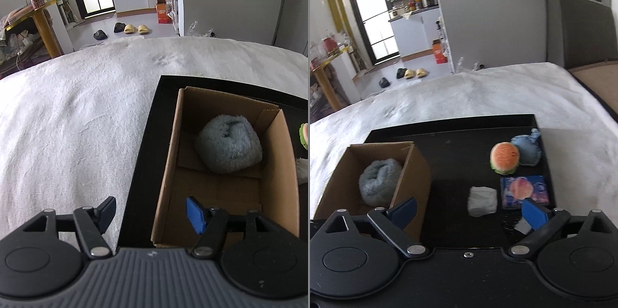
How far off is the fluffy grey ball at <229, 146> from whoever took this picture?
A. 12.8 inches B. 7.6 inches
B
Please tell me whether the spot at <263, 260> or the cardboard box at <281, 180> is farther from the camera.
A. the spot at <263, 260> B. the cardboard box at <281, 180>
B
Less than 5.3 inches from the camera: is that where the spot at <222, 88> is?
A. No B. Yes
A
Depth estimate for the spot at <131, 48>, please.
A. 19.2 inches B. 38.6 inches C. 4.7 inches D. 9.5 inches
A
